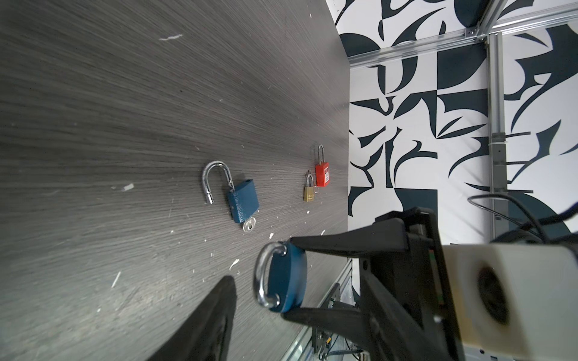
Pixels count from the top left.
1. If the two were slid sideways, each keeping its distance from the camera, until they overlapped in the picture, which of the small brass padlock at (310, 192) or the blue metal padlock at (287, 271) would be partly hidden?
1: the small brass padlock
2: the blue metal padlock
1
2. A scanner reads this picture one horizontal line at a time, beginning with the bottom line. Which of the blue metal padlock at (287, 271) or the red padlock at (322, 168) does it reach first?
1: the red padlock
2: the blue metal padlock
2
3. Reading the image from its top edge downward, does the blue metal padlock at (287, 271) come before the small brass padlock at (310, 192)?
1: yes
2: no
2
